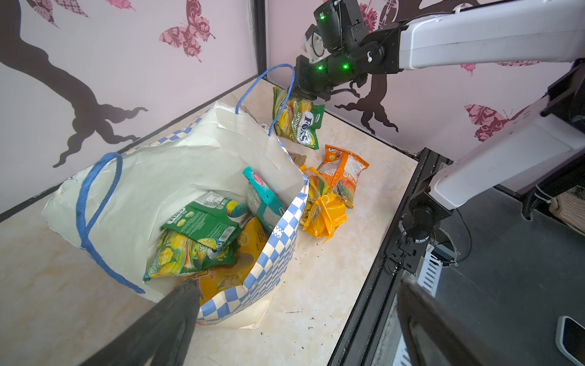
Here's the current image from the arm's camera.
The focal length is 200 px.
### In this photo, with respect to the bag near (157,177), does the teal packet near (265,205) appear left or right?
Right

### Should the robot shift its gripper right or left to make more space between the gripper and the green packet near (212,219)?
Right

